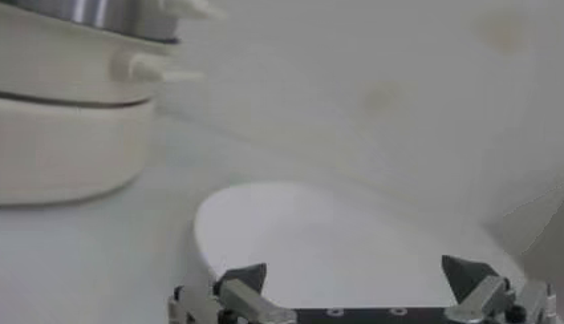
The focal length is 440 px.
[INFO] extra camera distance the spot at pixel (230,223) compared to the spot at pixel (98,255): 6.9 centimeters.
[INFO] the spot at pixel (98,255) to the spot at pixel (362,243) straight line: 26.5 centimeters.
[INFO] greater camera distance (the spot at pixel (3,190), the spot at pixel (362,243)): The spot at pixel (362,243).
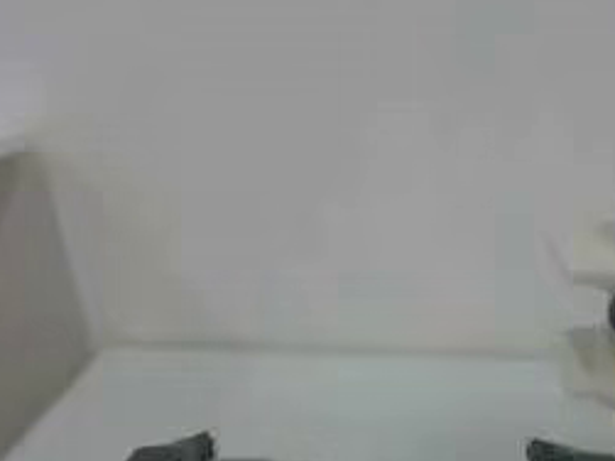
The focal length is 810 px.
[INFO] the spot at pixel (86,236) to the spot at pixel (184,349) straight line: 13.5 centimeters.
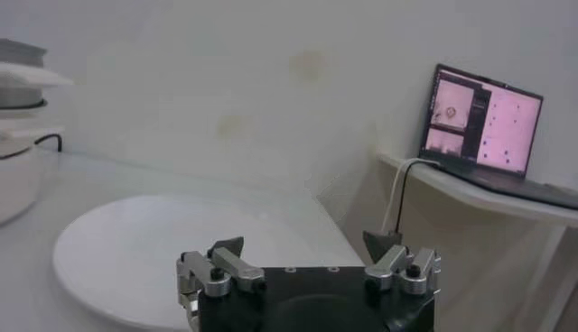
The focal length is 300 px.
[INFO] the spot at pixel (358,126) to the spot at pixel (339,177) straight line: 14.2 centimeters.
